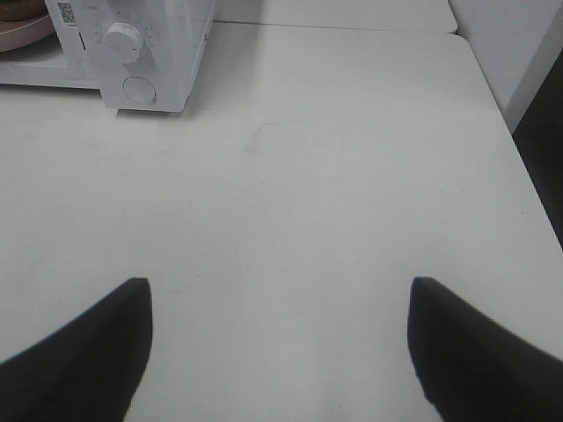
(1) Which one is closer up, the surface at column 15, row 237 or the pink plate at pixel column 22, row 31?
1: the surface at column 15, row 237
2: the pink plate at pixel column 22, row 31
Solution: 1: the surface at column 15, row 237
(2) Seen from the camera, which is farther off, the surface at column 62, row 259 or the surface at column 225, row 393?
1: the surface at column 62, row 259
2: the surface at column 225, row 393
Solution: 1: the surface at column 62, row 259
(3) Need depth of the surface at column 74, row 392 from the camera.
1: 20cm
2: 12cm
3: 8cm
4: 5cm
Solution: 3: 8cm
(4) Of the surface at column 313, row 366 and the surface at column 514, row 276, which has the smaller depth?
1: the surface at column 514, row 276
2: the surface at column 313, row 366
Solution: 2: the surface at column 313, row 366
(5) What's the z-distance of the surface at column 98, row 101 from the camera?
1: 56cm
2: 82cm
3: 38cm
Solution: 1: 56cm
